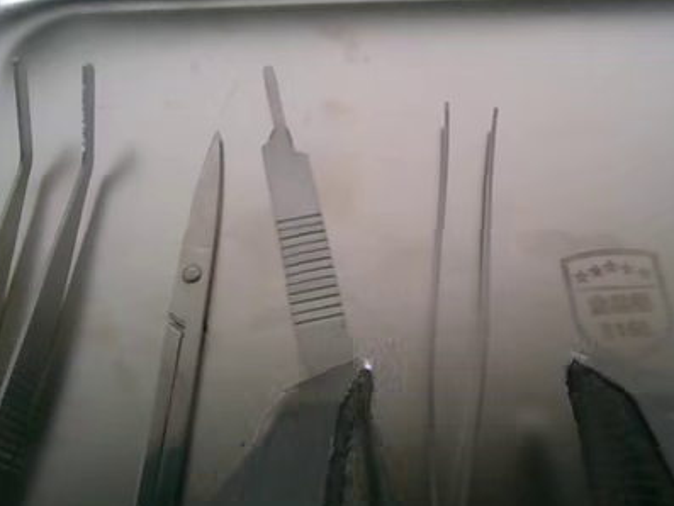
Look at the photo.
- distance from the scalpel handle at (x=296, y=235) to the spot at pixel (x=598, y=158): 6.3 centimetres.
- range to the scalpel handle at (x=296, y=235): 12.6 centimetres.
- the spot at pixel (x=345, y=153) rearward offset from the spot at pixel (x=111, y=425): 2.7 centimetres.
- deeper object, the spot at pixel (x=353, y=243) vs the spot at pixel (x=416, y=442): The spot at pixel (x=353, y=243).
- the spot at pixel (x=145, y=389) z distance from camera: 11.2 centimetres.
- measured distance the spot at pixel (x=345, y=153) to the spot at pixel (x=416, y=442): 6.0 centimetres.
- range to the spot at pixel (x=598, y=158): 13.4 centimetres.
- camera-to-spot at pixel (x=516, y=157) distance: 13.5 centimetres.
